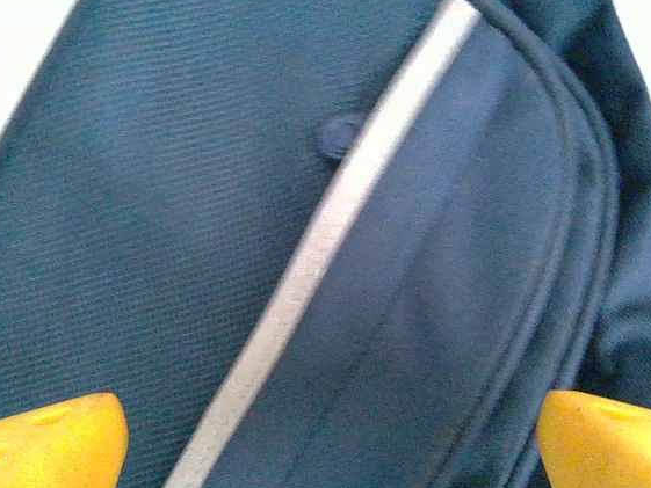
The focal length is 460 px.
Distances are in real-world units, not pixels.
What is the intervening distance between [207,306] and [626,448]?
9.9 centimetres

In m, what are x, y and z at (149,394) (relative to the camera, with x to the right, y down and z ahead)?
(-0.050, 0.043, 0.127)

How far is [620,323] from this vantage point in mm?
136

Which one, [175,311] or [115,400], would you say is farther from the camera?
[175,311]

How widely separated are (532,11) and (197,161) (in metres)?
0.119

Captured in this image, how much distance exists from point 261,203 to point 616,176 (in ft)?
0.359

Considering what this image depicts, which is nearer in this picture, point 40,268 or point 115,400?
point 115,400

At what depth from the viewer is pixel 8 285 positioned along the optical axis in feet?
0.433

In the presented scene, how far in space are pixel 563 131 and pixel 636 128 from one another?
0.032 metres

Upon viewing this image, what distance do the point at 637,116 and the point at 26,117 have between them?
0.184 meters

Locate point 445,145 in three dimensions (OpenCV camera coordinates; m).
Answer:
(0.033, -0.027, 0.125)

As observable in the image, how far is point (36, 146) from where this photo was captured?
0.131 m

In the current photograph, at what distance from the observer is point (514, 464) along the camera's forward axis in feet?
0.421

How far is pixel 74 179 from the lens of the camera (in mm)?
130

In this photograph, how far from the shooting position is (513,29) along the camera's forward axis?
13.0 centimetres

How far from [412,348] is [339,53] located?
8.5 cm

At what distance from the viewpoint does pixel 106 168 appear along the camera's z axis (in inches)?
5.09

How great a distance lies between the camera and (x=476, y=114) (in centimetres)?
12.6

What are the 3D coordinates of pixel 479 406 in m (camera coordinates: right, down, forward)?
(0.042, 0.044, 0.123)

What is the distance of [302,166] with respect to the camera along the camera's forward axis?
0.130 meters
